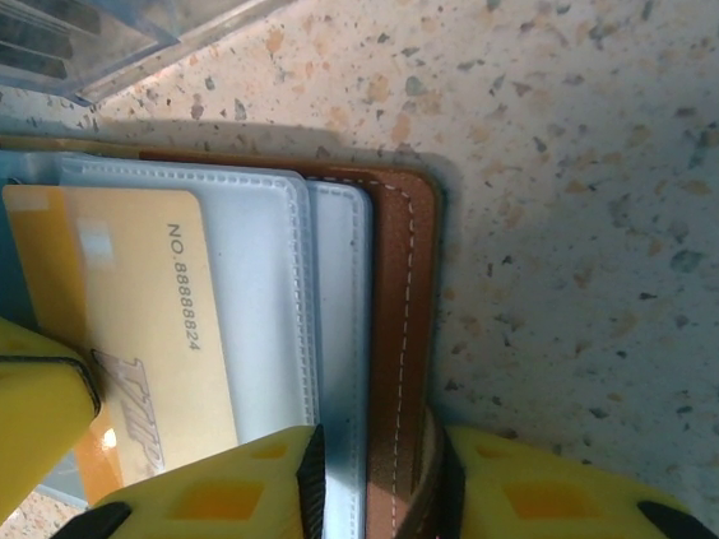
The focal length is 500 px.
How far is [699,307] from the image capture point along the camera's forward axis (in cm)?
6.8

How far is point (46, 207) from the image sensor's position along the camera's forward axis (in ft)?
0.338

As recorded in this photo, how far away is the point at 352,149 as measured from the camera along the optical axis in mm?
82

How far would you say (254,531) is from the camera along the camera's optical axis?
5.8cm

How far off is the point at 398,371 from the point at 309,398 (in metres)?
0.017

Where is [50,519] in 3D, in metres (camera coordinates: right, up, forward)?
(-0.102, -0.083, 0.167)

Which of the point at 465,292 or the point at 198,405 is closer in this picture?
the point at 465,292

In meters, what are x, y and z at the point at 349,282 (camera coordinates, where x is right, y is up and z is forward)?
(-0.002, -0.002, 0.082)

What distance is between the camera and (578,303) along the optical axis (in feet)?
0.244

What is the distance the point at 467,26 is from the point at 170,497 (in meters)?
0.076

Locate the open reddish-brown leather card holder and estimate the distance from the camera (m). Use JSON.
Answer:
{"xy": [407, 272], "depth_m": 0.081}

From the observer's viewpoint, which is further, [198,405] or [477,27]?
[198,405]

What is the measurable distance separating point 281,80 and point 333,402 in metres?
0.057

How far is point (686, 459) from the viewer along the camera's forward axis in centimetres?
7.4

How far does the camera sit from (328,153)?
0.277 ft

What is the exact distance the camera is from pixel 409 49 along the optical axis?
74 millimetres

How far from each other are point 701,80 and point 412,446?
0.071 metres
